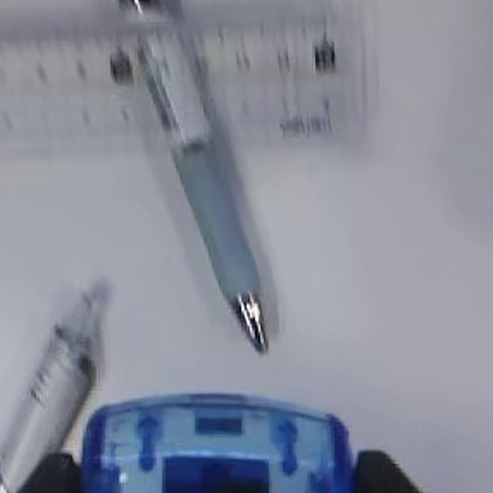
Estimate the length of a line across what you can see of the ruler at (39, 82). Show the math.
Real span ≈ 3.3 cm
Edge pixels: (36, 21), (44, 152)
Span in pixels = √((44 − 36)² + (152 − 21)²) = 131 px
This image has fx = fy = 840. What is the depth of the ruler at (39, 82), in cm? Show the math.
Distance = focal length × real span / span in pixels = 840 × 3.3 / 131 = 21.2 cm
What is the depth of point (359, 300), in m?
0.230
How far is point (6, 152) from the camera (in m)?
0.227
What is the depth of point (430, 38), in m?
0.214
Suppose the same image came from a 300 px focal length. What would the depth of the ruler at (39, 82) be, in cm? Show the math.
Distance = focal length × real span / span in pixels = 300 × 3.3 / 131 = 7.6 cm
